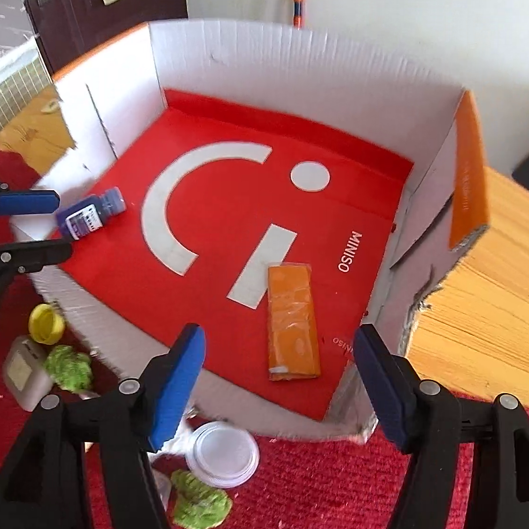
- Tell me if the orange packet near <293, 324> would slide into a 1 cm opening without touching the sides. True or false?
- False.
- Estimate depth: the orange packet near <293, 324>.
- 7.2 in.
